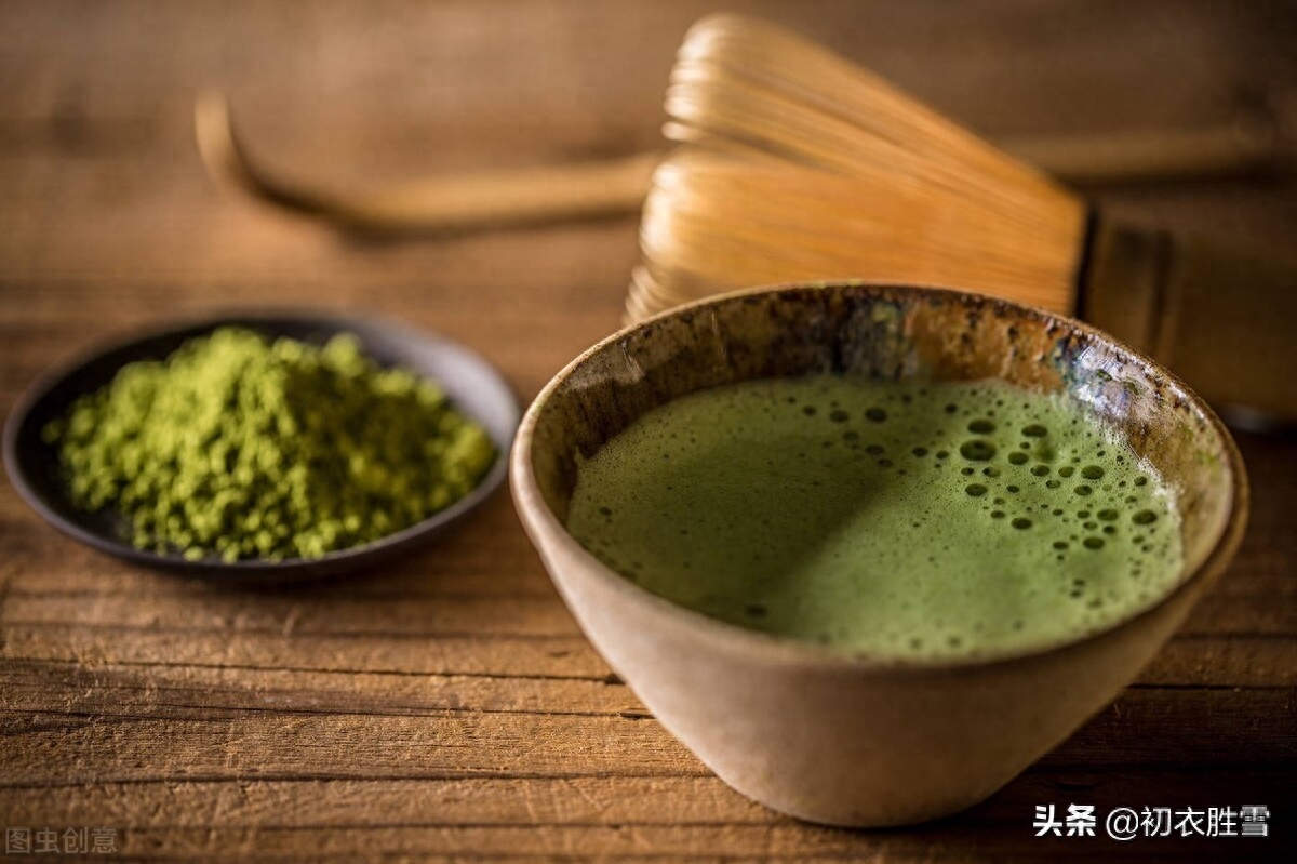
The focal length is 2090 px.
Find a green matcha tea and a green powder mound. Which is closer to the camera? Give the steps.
Green matcha tea: at (883, 517), depth ≈ 28.7 cm
Green powder mound: at (266, 449), depth ≈ 34.8 cm
Compare the depths: 28.7 < 34.8
Answer: green matcha tea
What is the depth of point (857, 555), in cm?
27.8
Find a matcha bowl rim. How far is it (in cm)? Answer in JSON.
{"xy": [821, 653], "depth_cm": 24.4}
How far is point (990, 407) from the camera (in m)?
0.310
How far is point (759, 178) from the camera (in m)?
0.381
